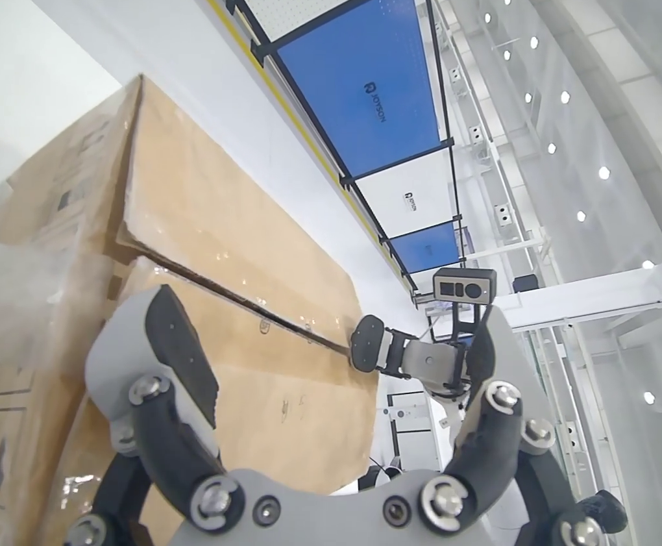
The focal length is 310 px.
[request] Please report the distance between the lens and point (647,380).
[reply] 502.7 cm
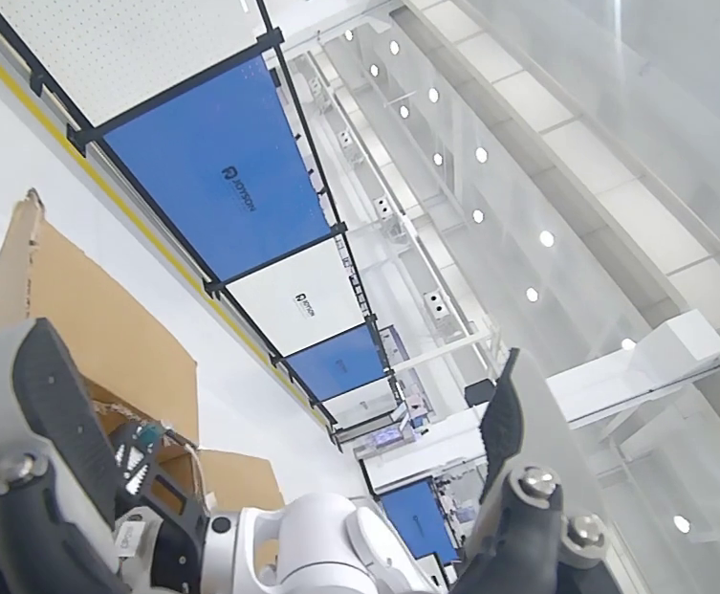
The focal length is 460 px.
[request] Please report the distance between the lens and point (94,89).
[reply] 206.5 cm
